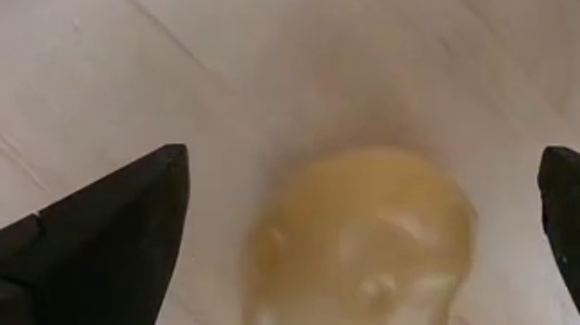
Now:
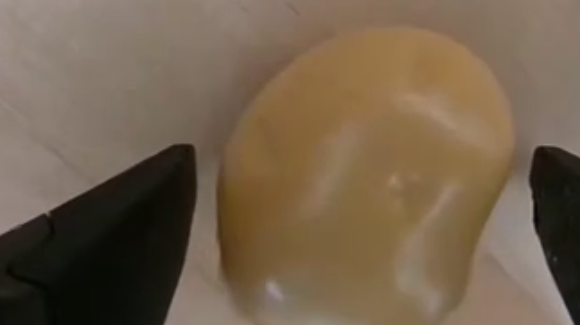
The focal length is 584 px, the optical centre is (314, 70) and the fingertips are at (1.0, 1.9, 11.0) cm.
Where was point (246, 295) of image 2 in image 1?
out of view
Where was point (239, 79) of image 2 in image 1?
[256, 181]
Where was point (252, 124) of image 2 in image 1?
[265, 228]
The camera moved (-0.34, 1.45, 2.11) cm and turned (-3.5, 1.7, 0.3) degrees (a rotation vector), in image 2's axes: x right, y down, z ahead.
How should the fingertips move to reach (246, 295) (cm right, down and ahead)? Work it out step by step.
In image 1: out of view, so can't triangulate
Depth by eye: about 9.2 cm
Right of the camera = (x - centre x) * depth / focal length = (246 - 314) * 9.2 / 584 = -1.1 cm
Down from the camera = (y - centre y) * depth / focal length = (295 - 70) * 9.2 / 584 = 3.5 cm
Offset = (right, down, depth) - fingertips = (-1.1, 3.5, 9.2) - (1.0, 1.9, 11.0) = (-2.1, 1.6, -1.8) cm
Is that point where the fingertips would close? maybe
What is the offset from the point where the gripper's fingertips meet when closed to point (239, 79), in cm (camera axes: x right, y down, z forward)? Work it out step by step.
In image 1: (256, 181)
Lens distortion: small
With the camera's turn undone = (256, 181) rotated by (3.5, -1.7, -0.3) degrees = (240, 145)
Parallax in y = 145 - 79 = 66 px
Pixels from centre = 145 - 70 = 75 px
Depth = (focal length * move down - pixels from centre * move ahead) / parallax = (584 * 1.45 - 75 * 2.11) / 66 = (846.8 - 158.25) / 66 = 688.55 / 66 = 10.4 cm
Right of the camera = (x - centre x) * depth / focal length = (239 - 314) * 10.4 / 584 = -1.3 cm
Down from the camera = (y - centre y) * depth / focal length = (79 - 70) * 10.4 / 584 = 0.2 cm
Offset = (right, down, depth) - fingertips = (-1.3, 0.2, 10.4) - (1.0, 1.9, 11.0) = (-2.3, -1.7, -0.6) cm
Is that point where the fingertips would close? no
